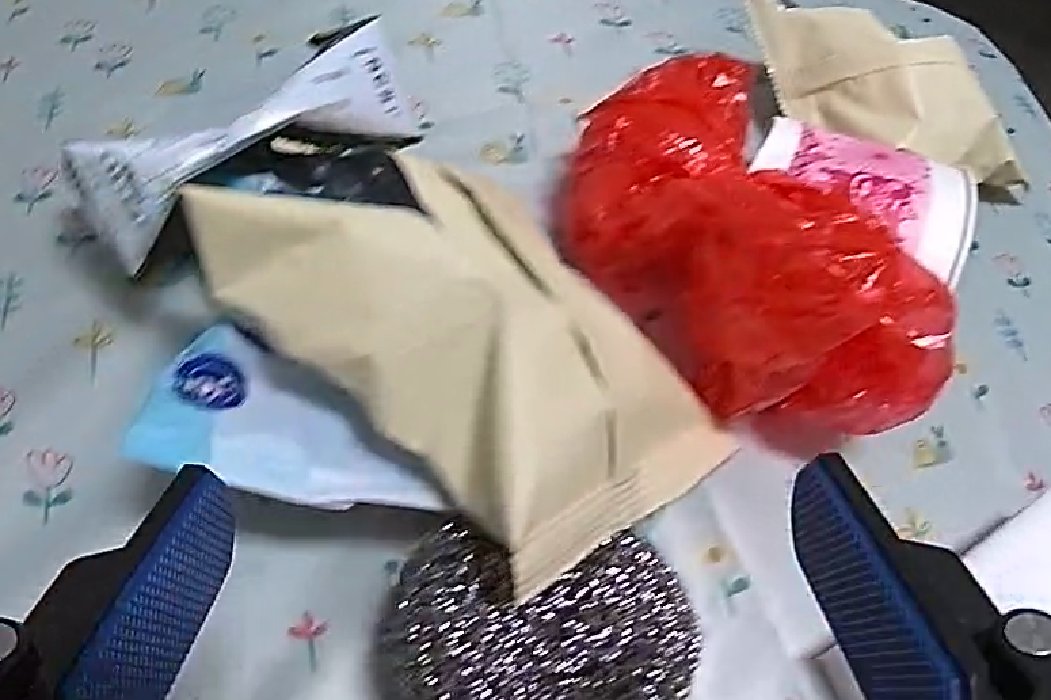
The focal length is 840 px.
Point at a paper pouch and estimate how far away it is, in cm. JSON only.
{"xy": [463, 335], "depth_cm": 18.8}
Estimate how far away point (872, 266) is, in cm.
21.3
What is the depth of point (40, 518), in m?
0.203
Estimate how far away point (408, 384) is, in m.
0.188
